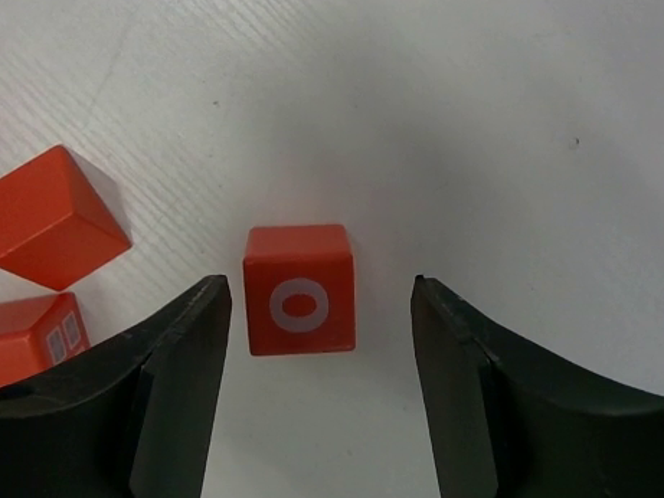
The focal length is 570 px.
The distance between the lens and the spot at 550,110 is 7 in.
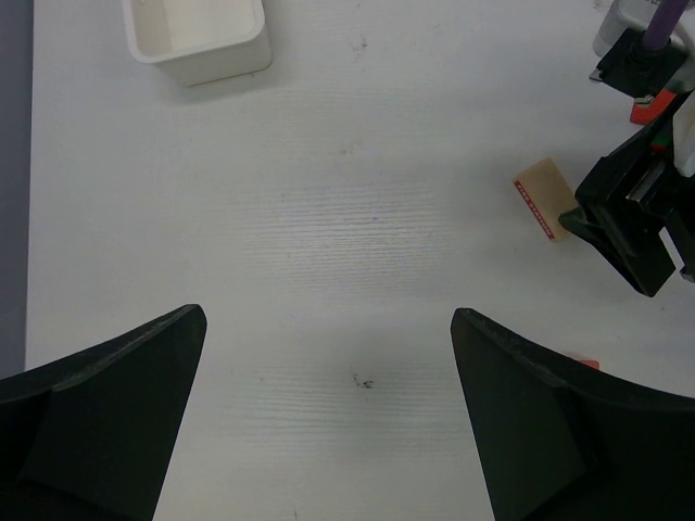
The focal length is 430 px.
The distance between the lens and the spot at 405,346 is 13 in.
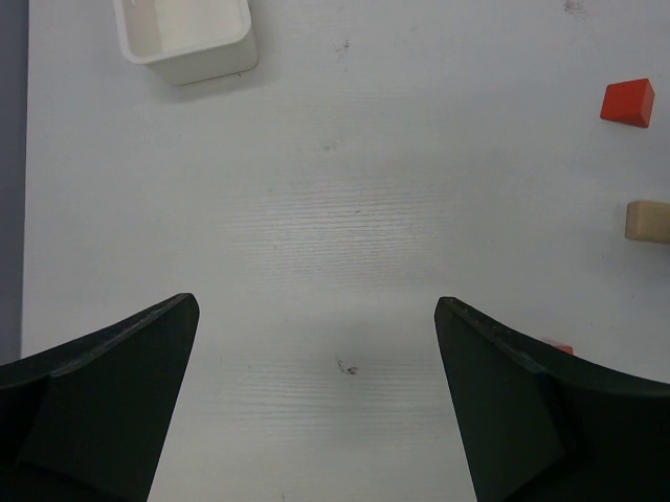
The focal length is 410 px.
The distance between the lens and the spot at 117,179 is 14 in.
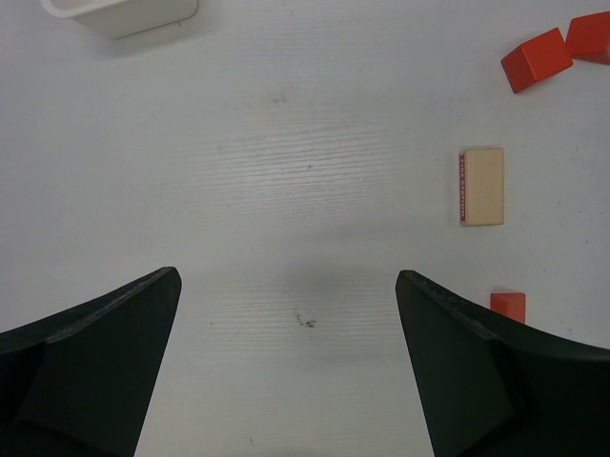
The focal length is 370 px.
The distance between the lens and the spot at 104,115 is 12 in.
